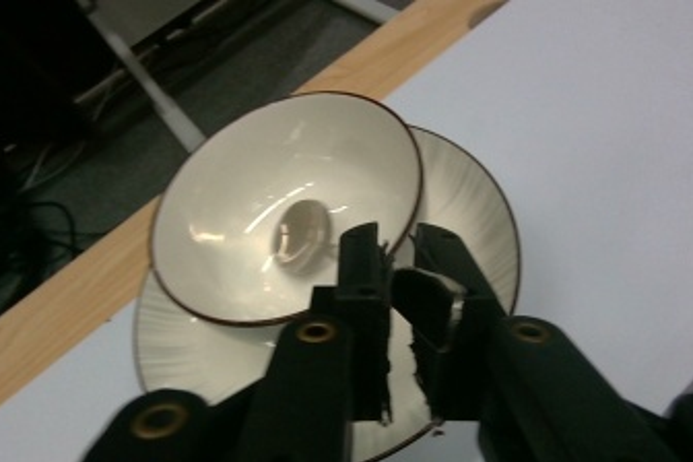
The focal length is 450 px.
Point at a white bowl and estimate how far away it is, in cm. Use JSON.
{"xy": [320, 149], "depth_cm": 21.0}
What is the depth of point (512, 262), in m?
0.177
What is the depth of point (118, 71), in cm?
174.4
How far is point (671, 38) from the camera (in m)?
0.258
